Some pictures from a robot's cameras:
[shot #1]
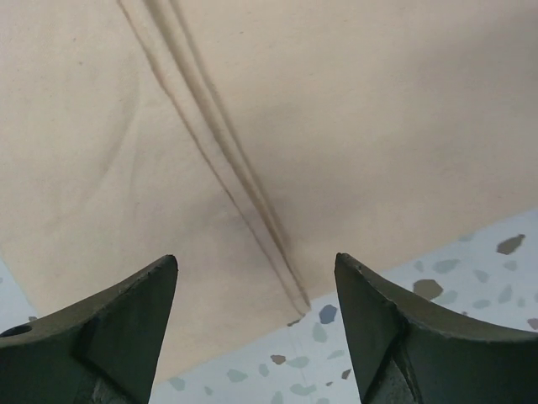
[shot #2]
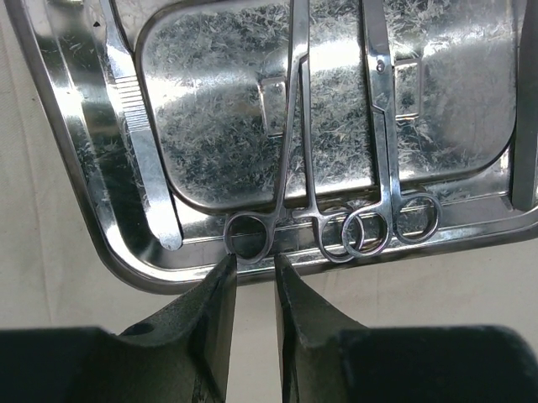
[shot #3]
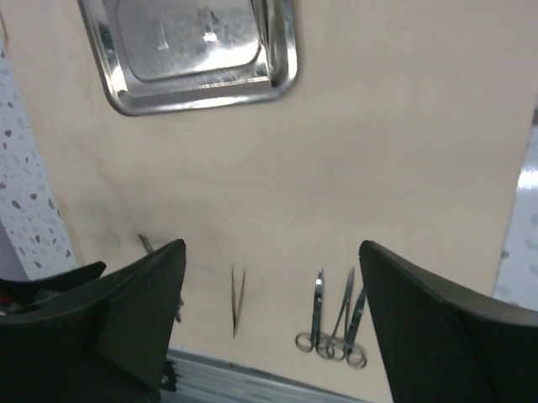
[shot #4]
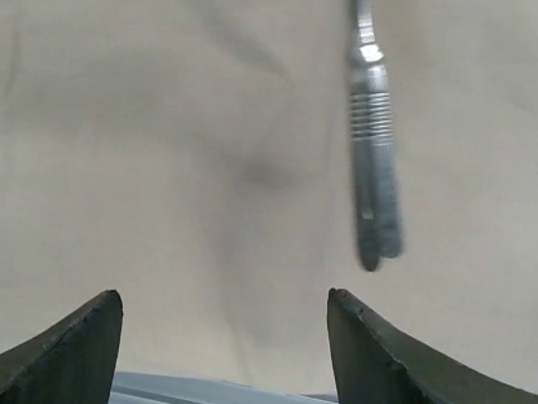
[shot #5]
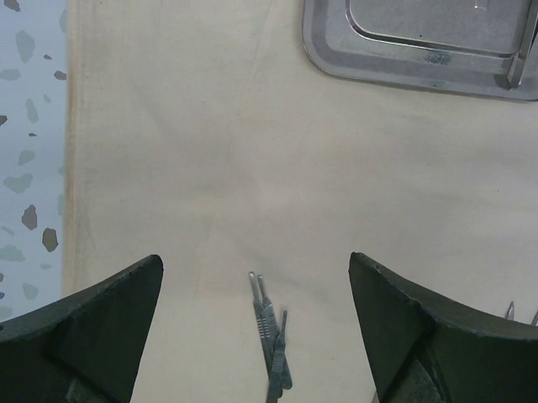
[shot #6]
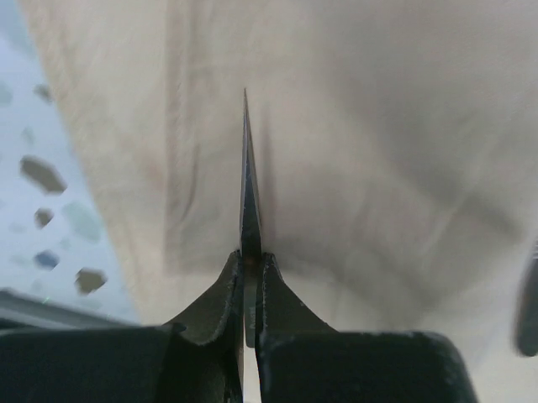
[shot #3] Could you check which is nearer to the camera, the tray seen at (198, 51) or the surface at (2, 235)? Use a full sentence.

Comparing how far the tray seen at (198, 51) and the surface at (2, 235) are from the camera, the nearer is the tray seen at (198, 51).

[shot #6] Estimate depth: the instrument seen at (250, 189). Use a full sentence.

The z-distance from the camera to the instrument seen at (250, 189) is 12.8 centimetres.

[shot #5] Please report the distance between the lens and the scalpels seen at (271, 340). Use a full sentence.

The distance between the lens and the scalpels seen at (271, 340) is 31.0 centimetres.

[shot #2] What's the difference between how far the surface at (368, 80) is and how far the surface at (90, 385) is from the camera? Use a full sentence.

The difference in camera distance, the surface at (368, 80) minus the surface at (90, 385), is 10.9 centimetres.

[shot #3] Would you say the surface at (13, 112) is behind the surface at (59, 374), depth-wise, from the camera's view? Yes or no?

Yes

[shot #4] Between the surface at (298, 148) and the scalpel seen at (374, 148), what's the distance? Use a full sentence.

The straight-line distance between the surface at (298, 148) and the scalpel seen at (374, 148) is 3.2 centimetres.

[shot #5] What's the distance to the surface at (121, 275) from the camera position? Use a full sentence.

The distance between the lens and the surface at (121, 275) is 11.4 centimetres.

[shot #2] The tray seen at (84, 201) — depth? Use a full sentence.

The distance between the camera and the tray seen at (84, 201) comes out to 14.9 centimetres.

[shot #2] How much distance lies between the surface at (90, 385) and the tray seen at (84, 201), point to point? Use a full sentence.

The vector from the surface at (90, 385) to the tray seen at (84, 201) has a length of 13.4 centimetres.

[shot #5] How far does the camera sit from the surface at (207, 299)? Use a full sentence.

The surface at (207, 299) sits 29.4 centimetres from the camera.

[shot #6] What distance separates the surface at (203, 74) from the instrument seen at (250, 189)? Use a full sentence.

The distance from the surface at (203, 74) to the instrument seen at (250, 189) is 4.5 centimetres.

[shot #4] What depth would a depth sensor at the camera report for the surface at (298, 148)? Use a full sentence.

Measured from the camera, the surface at (298, 148) is 21.4 centimetres away.

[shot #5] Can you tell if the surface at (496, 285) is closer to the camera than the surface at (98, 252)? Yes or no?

No

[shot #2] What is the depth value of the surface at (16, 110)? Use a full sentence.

The image puts the surface at (16, 110) at a depth of 13.9 centimetres.

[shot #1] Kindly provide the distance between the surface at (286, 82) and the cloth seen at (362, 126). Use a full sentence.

From the surface at (286, 82) to the cloth seen at (362, 126) it is 5.3 centimetres.

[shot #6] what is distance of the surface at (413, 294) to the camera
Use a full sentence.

The surface at (413, 294) sits 14.8 centimetres from the camera.

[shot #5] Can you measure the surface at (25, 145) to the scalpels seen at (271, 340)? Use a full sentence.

The surface at (25, 145) and the scalpels seen at (271, 340) are 26.6 centimetres apart.

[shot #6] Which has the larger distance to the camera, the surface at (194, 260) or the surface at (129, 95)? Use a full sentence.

Comparing how far the surface at (194, 260) and the surface at (129, 95) are from the camera, the farther is the surface at (194, 260).

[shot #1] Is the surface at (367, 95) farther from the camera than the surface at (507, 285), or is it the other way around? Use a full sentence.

Of the pair the surface at (367, 95) and the surface at (507, 285), the one farther out is the surface at (507, 285).

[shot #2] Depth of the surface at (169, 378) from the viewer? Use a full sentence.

The surface at (169, 378) appears at a camera distance of 5.2 centimetres.

